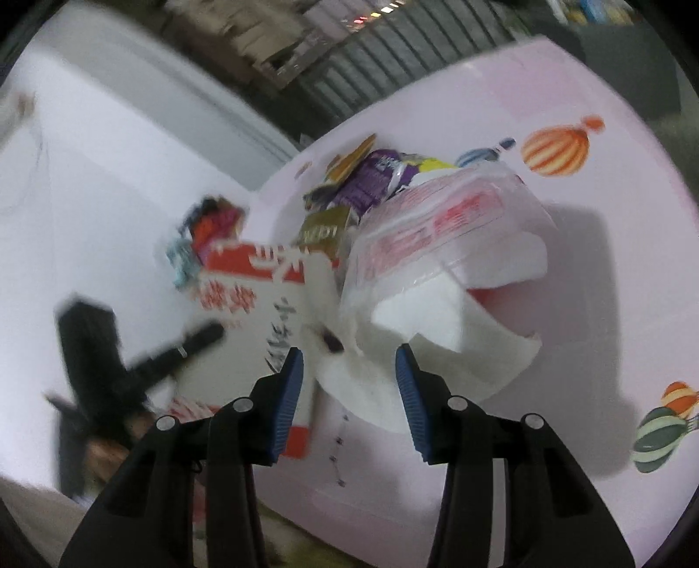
Depth of the spot at pixel (366, 134) from the viewer? Give it in m. Reply in plain English.
Looks like 0.350 m.

Guess how far the spot at pixel (316, 428) is from the lens. Give it in m. Reply in plain English.
Maybe 0.174 m.

Depth reading at the spot at pixel (399, 339)? Give it in m. Reply in plain English.
0.132 m.

Could you estimate how far the spot at pixel (149, 165) is from the camera? Give it in m. Reply in plain English.
0.953 m or so.

Is the spot at pixel (525, 301) in excess of 0.08 m from the lens? Answer yes or no.
Yes.

Which is farther out, the spot at pixel (338, 209) or the spot at pixel (370, 121)? Reply in plain English.
Looks like the spot at pixel (370, 121).

